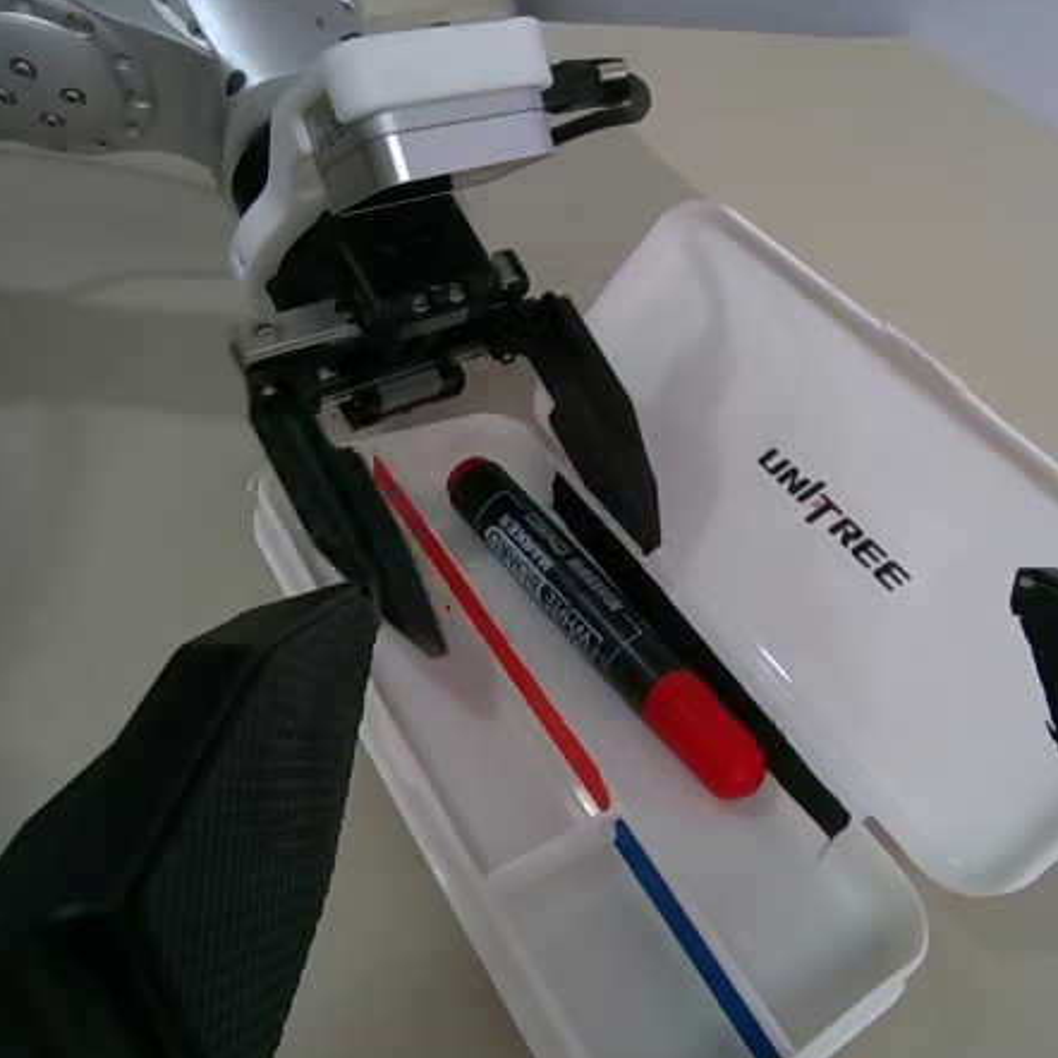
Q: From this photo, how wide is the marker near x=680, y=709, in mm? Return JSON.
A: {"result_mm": 18}
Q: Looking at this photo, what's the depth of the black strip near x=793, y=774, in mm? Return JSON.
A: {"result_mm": 246}
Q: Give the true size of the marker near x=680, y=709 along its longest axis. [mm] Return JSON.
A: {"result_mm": 126}
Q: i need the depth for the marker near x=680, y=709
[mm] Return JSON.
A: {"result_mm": 245}
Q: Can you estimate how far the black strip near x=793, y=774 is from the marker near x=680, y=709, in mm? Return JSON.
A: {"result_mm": 34}
